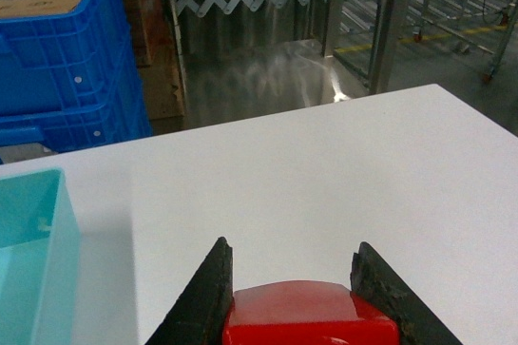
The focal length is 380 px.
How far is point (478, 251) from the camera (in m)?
0.447
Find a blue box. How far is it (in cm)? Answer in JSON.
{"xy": [9, 230], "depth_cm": 44.1}
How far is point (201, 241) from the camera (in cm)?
46.9
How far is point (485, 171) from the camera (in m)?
0.559
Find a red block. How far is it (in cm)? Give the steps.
Location: (297, 316)
Opposite edges: (227, 317), (387, 317)
Apparent size = 387 - 227 = 160 px
Actual size ≈ 3.0 cm
Depth = focal length * actual size / apparent size = 380 * 3.0 / 160 = 7.1 cm
